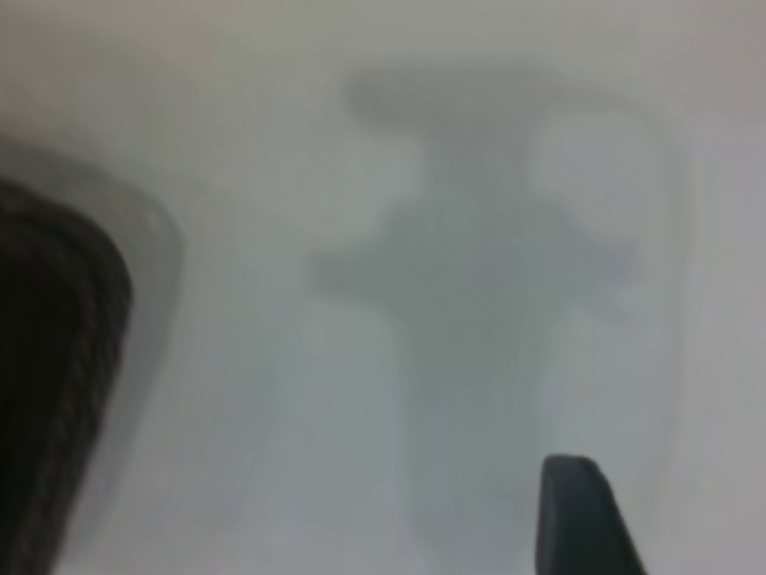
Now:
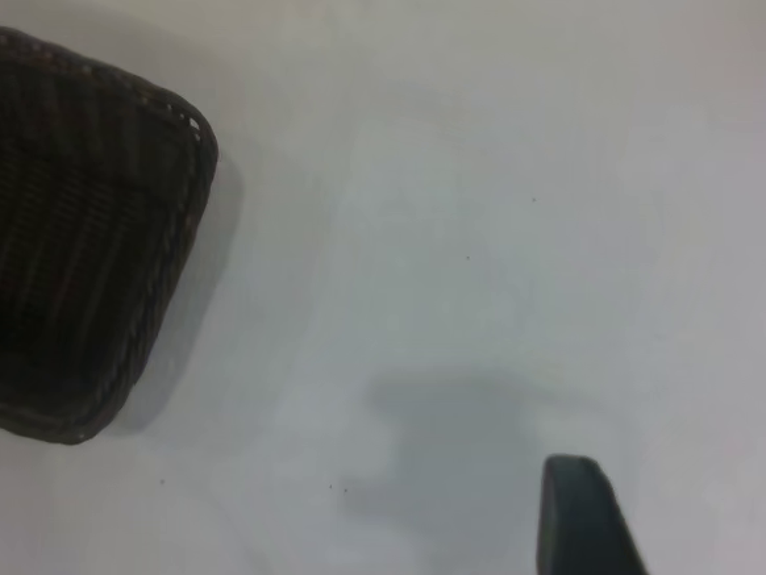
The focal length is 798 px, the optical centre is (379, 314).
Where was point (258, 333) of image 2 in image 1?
[214, 440]
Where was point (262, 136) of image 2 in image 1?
[203, 170]
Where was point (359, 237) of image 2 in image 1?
[345, 309]
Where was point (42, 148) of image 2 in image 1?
out of view
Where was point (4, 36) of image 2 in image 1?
out of view
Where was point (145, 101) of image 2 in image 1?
[6, 222]
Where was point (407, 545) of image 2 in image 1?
out of view
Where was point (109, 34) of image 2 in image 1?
out of view
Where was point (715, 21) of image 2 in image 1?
out of view
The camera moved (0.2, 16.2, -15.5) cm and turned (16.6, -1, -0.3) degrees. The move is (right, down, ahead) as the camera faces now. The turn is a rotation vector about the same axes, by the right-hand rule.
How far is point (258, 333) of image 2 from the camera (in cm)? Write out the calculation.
Same point in image 1: (214, 440)
Lens distortion: small
With the camera's turn undone = (214, 440) rotated by (-16.6, 1, 0.3) degrees = (212, 694)
Shift in y = 694 − 333 = 361 px
Pixels from centre = 694 − 314 = 380 px
Depth = (focal length × move down − pixels from centre × move ahead) ÷ shift = (798 × 16.2 − 380 × (-15.5)) ÷ 361 = (12927.6 − (-5890)) ÷ 361 = 18817.6 ÷ 361 = 52.1 cm
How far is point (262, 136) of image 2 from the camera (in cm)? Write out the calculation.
Same point in image 1: (203, 170)
Lens distortion: small
With the camera's turn undone = (203, 170) rotated by (-16.6, 1, 0.3) degrees = (219, 402)
Shift in y = 402 − 136 = 266 px
Pixels from centre = 402 − 314 = 88 px
Depth = (focal length × move down − pixels from centre × move ahead) ÷ shift = (798 × 16.2 − 88 × (-15.5)) ÷ 266 = (12927.6 − (-1364)) ÷ 266 = 14291.6 ÷ 266 = 53.7 cm
